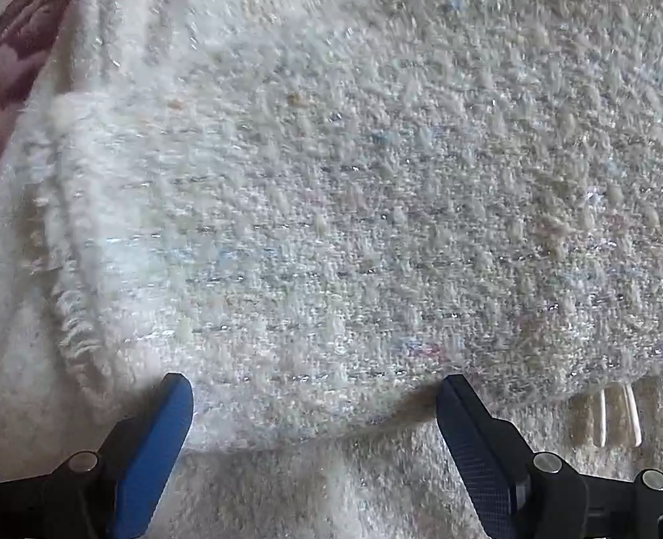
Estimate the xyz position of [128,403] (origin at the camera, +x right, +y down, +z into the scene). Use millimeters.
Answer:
(-70, 46, 121)

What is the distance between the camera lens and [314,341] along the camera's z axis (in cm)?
12.4

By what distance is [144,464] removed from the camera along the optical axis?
0.254 feet

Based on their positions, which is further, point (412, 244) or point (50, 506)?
point (412, 244)

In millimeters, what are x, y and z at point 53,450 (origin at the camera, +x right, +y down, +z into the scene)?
(-116, 76, 127)

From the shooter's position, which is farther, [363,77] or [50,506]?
[363,77]

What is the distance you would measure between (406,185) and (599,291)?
0.07 m

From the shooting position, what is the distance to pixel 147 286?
12.8 cm

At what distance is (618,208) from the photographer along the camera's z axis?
11.0 centimetres

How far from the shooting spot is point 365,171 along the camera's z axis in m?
0.12

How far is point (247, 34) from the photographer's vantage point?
131 millimetres

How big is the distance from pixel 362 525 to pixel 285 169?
121mm

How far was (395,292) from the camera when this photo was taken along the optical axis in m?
0.12

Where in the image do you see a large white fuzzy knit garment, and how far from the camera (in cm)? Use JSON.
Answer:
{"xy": [415, 170], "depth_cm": 12.1}

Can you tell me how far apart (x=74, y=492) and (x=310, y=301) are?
0.09m

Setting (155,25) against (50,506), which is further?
(155,25)

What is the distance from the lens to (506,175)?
11.7 cm

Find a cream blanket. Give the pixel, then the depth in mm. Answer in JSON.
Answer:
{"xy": [229, 189], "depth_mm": 127}

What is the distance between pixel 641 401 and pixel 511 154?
0.333 feet
